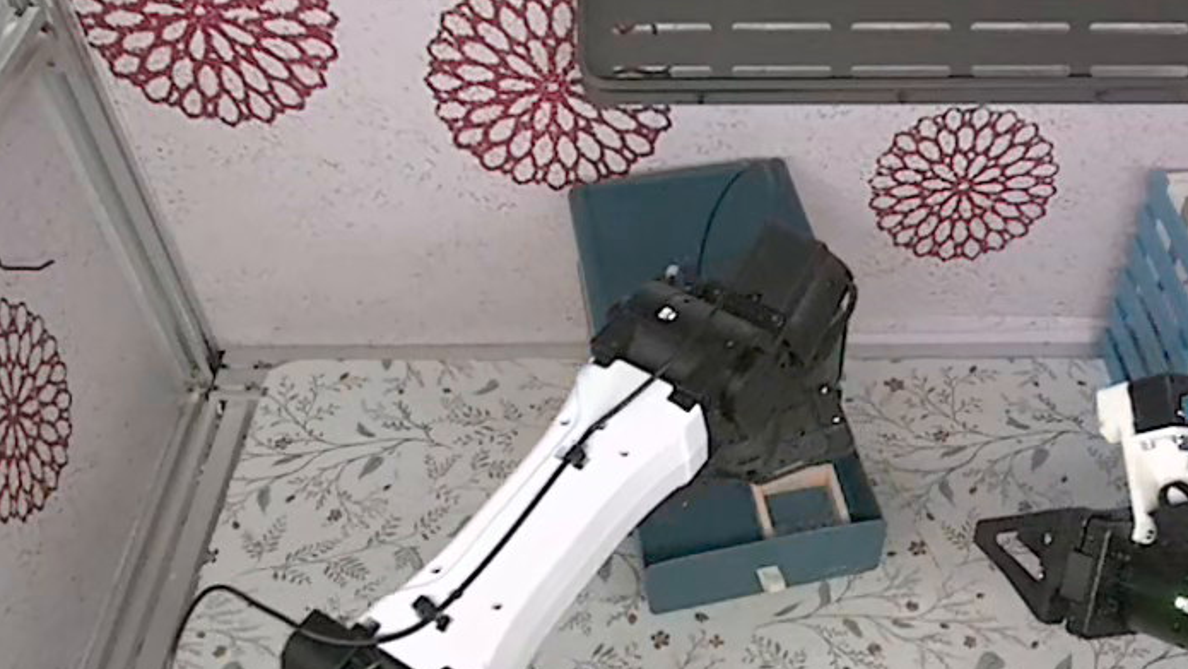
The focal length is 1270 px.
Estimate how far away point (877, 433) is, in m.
1.18
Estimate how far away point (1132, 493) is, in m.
0.69
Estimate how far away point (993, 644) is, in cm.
103.4
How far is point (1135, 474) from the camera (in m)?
0.70
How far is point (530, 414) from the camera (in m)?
1.20
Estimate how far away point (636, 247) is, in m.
1.00
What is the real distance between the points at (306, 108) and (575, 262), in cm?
27.5
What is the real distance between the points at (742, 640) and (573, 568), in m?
0.47
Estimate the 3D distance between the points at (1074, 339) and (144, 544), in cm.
90.9
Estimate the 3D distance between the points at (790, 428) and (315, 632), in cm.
35.5
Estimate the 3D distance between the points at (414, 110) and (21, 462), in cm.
42.2
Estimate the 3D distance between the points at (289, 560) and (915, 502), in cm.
54.4
